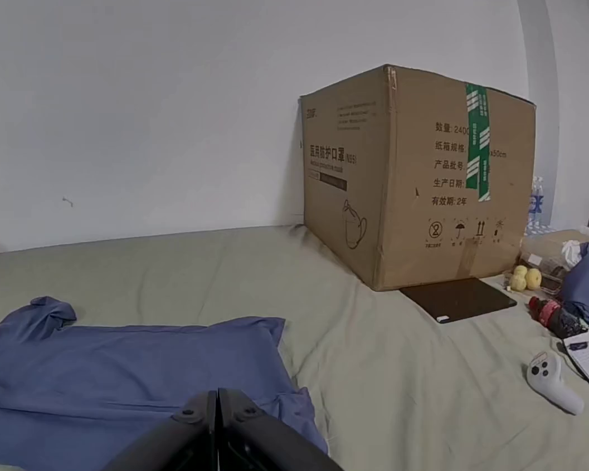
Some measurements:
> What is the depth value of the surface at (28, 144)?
approx. 34.5 inches
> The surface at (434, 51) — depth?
approx. 48.6 inches
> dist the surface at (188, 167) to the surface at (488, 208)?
approx. 38.6 inches
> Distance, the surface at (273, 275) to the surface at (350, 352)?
approx. 13.1 inches
